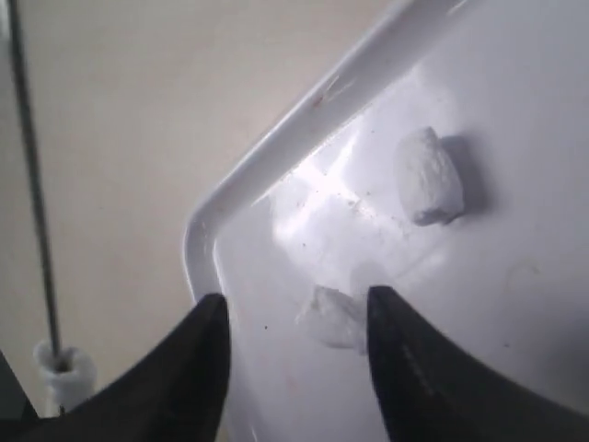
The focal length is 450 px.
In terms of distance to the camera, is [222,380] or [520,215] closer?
[222,380]

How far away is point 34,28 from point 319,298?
1.522 feet

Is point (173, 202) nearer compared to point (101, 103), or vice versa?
point (173, 202)

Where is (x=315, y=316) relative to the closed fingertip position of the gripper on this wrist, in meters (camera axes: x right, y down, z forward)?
(0.008, 0.014, 0.068)

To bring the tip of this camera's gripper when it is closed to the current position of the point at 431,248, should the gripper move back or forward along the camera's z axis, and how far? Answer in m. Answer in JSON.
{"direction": "forward", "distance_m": 0.031}

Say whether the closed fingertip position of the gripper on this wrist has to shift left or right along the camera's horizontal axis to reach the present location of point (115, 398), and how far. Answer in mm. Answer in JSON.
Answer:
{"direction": "left", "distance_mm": 30}

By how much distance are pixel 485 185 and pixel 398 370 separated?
2.79 inches

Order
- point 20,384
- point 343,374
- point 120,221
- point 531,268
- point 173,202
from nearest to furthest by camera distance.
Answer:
point 531,268, point 343,374, point 173,202, point 120,221, point 20,384

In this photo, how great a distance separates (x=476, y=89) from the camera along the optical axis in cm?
14.0

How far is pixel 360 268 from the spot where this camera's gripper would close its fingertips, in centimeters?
5.7

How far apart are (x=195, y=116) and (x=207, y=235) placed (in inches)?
2.70

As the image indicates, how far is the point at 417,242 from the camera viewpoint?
0.155 meters

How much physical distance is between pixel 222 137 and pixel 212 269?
0.229 feet

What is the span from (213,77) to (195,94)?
0.018 metres

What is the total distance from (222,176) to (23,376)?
42.9 cm

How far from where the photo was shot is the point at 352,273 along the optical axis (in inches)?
6.86

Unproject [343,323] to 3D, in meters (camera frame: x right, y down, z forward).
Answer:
(0.020, 0.047, 0.177)

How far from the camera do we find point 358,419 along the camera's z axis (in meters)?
0.173

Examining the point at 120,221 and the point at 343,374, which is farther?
the point at 120,221

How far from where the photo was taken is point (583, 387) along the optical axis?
119 millimetres

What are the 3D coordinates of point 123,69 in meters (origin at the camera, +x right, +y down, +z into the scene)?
(-0.120, -0.094, 0.325)

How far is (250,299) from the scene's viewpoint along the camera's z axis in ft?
0.719

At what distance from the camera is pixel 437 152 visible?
141mm

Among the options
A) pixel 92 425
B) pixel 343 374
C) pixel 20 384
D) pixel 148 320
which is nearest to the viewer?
pixel 92 425

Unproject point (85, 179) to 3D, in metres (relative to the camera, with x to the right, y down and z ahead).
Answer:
(-0.171, -0.019, 0.375)

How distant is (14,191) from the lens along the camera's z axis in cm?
53.2

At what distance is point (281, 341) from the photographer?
0.668 ft
